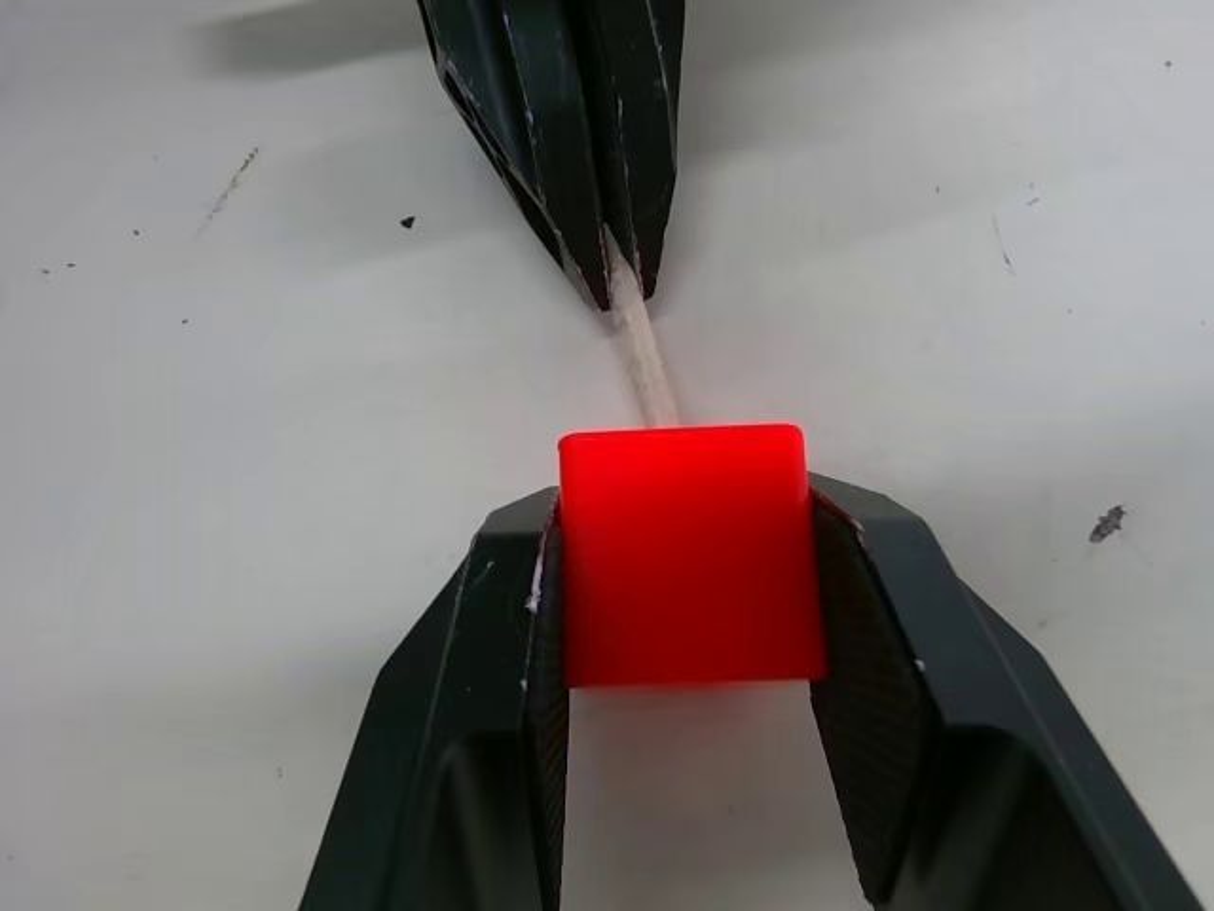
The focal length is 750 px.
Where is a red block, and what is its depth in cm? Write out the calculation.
Position in the image: (685, 520)
Opposite edges: (687, 430), (695, 684)
Size in the image = √((695 − 687)² + (684 − 430)²) = 254 px
Real size ≈ 2.8 cm
Distance = focal length × real size / size in the image = 750 × 2.8 / 254 = 8.3 cm
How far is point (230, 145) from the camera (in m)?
0.128
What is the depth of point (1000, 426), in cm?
10.9
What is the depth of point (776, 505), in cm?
8.2
